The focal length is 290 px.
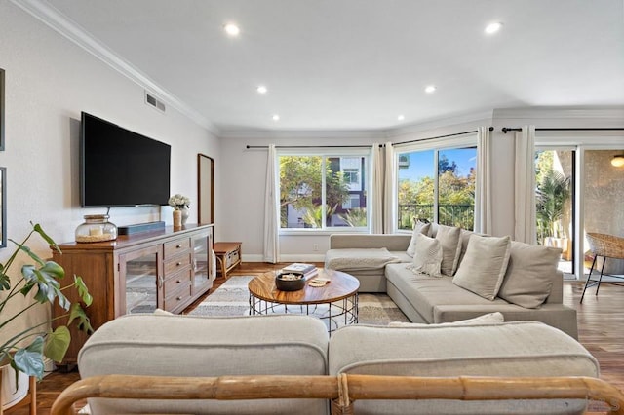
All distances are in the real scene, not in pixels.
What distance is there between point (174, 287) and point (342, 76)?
2724 mm

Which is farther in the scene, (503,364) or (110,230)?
(110,230)

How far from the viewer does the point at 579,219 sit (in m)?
4.13

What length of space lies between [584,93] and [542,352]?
4280 millimetres

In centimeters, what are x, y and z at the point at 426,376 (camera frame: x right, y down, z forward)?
(26, 39, 65)

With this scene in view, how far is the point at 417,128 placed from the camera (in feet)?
16.2

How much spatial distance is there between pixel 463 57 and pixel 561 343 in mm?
2669

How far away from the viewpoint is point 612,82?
314 cm

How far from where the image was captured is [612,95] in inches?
139

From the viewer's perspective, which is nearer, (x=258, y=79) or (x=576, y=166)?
(x=258, y=79)

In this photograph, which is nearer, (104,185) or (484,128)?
(104,185)

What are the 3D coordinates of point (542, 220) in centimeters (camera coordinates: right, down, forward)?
(348, 20, 430)

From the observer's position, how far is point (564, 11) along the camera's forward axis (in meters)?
1.98

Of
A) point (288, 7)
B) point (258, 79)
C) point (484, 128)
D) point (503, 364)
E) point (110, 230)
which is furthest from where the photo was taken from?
point (484, 128)

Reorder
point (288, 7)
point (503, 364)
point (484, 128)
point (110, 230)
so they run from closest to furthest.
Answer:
point (503, 364)
point (288, 7)
point (110, 230)
point (484, 128)

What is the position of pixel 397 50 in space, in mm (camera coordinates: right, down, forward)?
(739, -1363, 2471)

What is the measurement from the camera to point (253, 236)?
548cm

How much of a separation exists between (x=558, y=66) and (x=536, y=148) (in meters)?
1.84

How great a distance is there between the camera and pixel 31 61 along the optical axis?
1.89m

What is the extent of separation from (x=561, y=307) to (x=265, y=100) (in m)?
3.58

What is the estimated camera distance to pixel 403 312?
290 cm

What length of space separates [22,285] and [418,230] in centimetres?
377

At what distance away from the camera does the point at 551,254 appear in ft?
6.59
